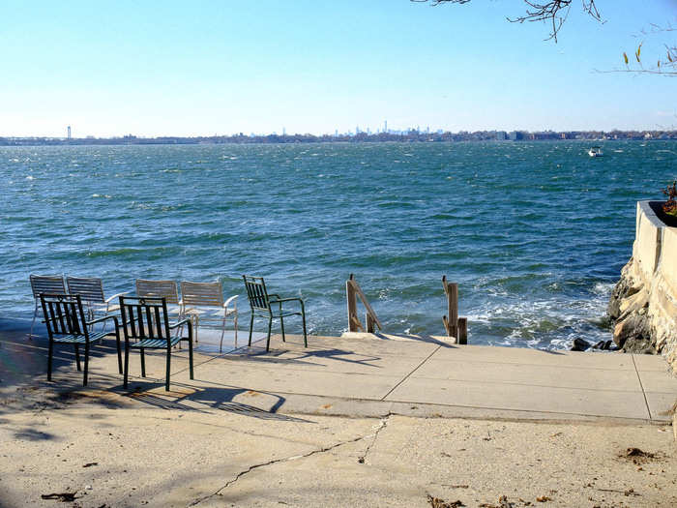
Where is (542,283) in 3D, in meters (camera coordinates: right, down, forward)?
(6.11, 0.90, 21.16)

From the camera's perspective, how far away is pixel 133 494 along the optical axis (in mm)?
4703

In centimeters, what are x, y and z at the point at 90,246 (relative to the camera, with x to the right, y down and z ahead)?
(-1115, -35, 3170)

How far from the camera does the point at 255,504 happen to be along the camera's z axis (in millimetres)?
4539

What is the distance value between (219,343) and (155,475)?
4.67 meters

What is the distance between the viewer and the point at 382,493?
4.66m

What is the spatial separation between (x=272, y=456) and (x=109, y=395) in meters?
2.48

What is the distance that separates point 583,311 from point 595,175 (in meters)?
60.6

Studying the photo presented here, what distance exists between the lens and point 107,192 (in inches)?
2478

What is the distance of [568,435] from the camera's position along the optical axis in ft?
19.0

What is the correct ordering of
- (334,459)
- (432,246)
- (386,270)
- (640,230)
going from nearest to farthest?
1. (334,459)
2. (640,230)
3. (386,270)
4. (432,246)

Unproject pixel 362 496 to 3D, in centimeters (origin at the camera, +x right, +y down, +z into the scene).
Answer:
(15, 159, 461)

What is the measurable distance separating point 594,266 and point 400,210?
21.0 meters

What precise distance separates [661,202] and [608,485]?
13984mm

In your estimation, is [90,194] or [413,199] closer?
[413,199]

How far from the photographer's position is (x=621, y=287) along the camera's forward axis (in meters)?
16.5

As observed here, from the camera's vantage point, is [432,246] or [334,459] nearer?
[334,459]

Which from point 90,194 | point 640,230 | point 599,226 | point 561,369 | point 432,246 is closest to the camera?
point 561,369

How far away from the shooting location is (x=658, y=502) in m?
4.51

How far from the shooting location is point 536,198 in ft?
168

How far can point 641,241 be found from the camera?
1526 cm

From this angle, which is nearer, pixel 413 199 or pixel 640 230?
pixel 640 230

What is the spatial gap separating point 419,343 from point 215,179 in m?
69.4
